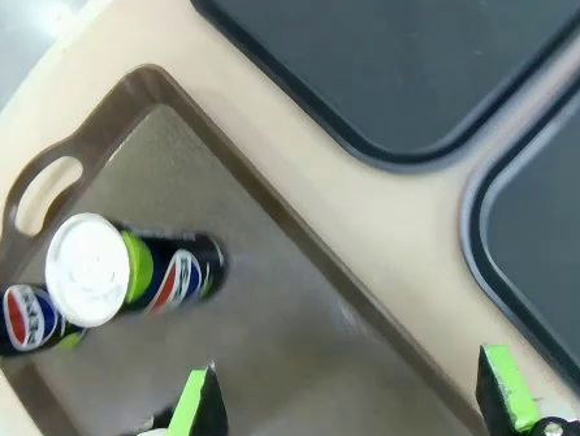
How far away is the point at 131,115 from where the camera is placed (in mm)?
335

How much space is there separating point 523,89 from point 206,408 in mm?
266

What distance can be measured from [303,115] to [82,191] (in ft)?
0.602

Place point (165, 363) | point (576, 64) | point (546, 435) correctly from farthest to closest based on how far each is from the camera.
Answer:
point (165, 363)
point (576, 64)
point (546, 435)

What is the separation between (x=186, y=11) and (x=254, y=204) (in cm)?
16.5

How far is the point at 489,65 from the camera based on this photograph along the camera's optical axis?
10.85 inches

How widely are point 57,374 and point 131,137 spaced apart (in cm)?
20.5

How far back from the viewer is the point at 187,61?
333 mm

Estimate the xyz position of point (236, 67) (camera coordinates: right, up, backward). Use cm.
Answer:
(-3.9, 10.7, -32.2)

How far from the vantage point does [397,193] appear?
288mm

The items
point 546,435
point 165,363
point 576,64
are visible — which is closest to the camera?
point 546,435

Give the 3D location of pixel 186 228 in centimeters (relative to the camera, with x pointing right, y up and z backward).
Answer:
(-7.2, -0.7, -32.1)

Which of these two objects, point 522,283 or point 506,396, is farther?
point 522,283

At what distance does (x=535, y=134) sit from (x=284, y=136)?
0.538 feet

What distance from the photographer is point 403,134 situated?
287mm

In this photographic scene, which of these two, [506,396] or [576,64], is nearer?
[506,396]

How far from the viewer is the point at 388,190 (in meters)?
0.290

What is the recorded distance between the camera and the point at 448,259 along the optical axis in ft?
0.913

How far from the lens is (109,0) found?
1.174ft

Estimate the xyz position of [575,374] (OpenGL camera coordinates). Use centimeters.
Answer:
(18.1, -9.8, -24.9)

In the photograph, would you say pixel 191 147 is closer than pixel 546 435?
No

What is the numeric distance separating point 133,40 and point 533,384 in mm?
386

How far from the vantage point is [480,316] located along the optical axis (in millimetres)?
271
